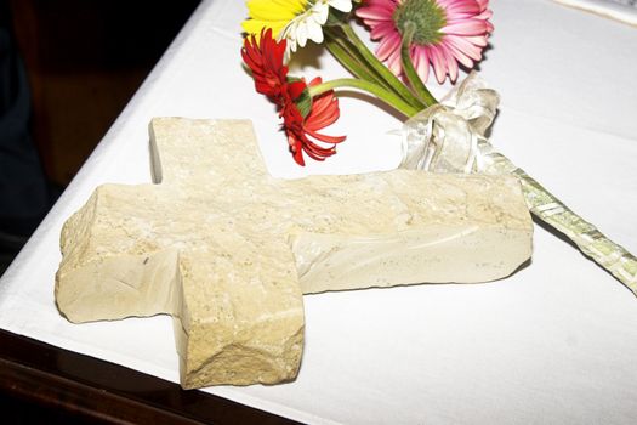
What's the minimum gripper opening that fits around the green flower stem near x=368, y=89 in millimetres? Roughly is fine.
7
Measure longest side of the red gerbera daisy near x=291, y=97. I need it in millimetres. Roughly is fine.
96
